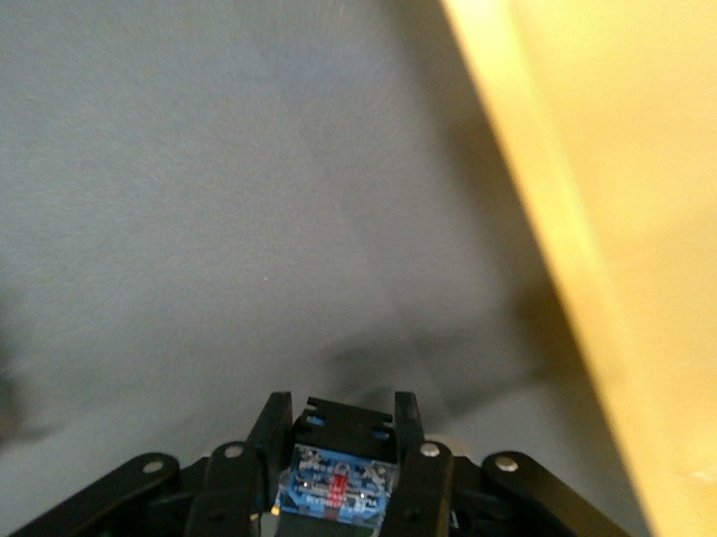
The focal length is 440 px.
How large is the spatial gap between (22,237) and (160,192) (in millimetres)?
57

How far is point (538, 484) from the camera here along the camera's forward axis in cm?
10.0

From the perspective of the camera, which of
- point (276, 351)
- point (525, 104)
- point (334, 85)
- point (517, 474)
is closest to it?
point (517, 474)

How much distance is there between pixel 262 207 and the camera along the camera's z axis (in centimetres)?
16.5

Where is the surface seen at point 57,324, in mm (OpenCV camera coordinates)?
(-123, 22, 173)

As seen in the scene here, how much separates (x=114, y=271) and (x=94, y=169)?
39 mm

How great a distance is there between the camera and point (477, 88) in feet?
0.513

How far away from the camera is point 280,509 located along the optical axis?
0.433ft

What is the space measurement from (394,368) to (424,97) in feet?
0.353

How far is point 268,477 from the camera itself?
0.123 metres

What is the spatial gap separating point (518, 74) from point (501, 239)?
0.063 meters

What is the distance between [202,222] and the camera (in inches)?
6.52

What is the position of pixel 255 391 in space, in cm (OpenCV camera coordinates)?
(-4.5, 5.1, 18.3)

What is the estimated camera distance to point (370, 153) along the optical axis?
16.1 centimetres

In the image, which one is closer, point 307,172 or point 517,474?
point 517,474

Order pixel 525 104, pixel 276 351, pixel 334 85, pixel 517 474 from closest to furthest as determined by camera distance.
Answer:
pixel 517 474 → pixel 525 104 → pixel 334 85 → pixel 276 351

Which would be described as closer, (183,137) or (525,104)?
(525,104)

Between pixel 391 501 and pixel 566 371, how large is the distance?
4.96 inches

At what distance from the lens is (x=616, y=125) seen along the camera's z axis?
0.523 ft

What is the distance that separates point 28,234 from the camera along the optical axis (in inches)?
6.48

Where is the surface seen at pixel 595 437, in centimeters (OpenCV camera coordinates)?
(10.5, 7.5, 19.3)

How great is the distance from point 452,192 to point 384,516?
116mm

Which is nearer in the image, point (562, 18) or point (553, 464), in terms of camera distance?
point (562, 18)
